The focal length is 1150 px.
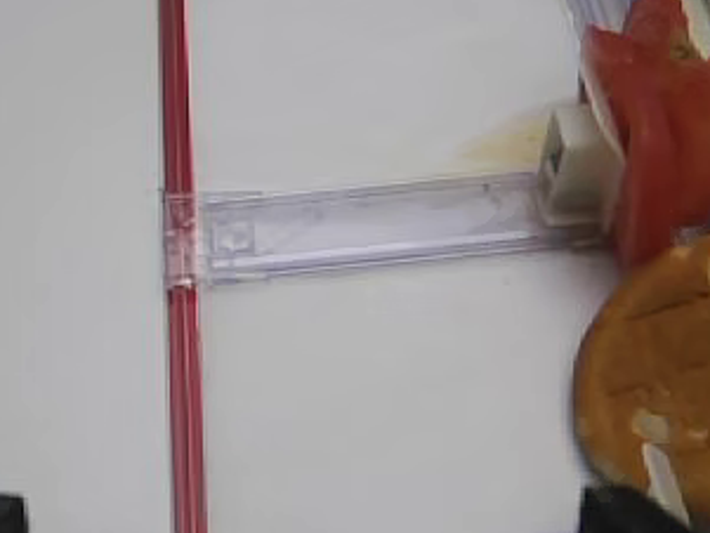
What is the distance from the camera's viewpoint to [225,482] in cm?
35.6

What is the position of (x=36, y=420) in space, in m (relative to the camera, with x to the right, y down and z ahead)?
(-0.103, 0.050, 0.368)

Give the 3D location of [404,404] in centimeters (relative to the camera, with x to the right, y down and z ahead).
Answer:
(1.6, 4.4, 37.1)

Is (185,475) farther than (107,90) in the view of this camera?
No

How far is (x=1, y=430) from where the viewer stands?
0.366m

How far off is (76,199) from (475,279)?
0.148 metres

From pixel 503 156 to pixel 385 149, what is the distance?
0.044 m

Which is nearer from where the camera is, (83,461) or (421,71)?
(83,461)

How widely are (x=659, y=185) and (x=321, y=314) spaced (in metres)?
0.116

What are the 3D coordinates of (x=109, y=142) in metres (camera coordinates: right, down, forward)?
(-0.093, -0.047, 0.437)

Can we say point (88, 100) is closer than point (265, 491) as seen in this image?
No

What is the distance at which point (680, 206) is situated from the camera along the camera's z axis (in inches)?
14.23

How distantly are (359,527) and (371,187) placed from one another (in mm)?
132

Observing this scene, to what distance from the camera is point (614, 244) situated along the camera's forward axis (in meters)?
0.394

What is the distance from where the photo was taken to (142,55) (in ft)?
1.518

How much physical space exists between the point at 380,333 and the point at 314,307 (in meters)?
0.025

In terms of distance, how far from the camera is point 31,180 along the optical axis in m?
0.426

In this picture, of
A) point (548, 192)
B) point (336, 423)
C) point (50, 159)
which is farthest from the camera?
point (50, 159)

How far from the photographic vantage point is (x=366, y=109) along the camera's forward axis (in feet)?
1.460

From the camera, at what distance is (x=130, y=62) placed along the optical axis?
18.12 inches

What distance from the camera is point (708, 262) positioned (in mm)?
355

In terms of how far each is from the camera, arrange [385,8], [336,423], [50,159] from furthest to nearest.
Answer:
[385,8] → [50,159] → [336,423]

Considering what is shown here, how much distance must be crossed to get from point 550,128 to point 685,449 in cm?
11.7
